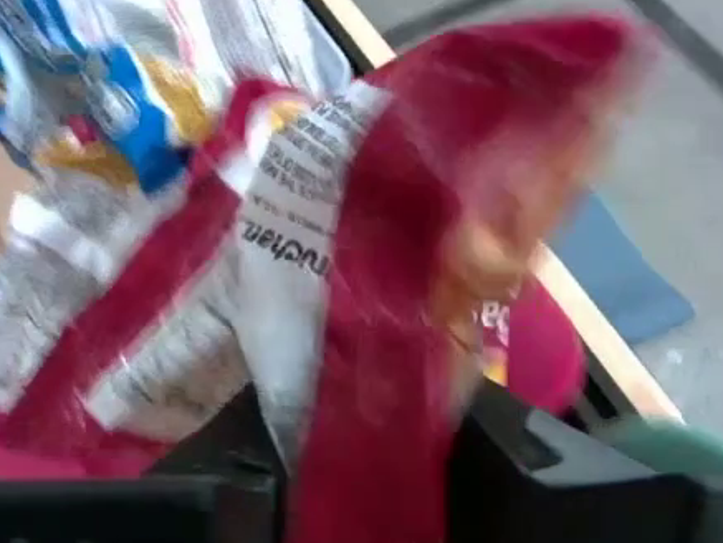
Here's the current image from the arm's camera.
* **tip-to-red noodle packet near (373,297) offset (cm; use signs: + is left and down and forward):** [0.4, -2.8, -2.8]
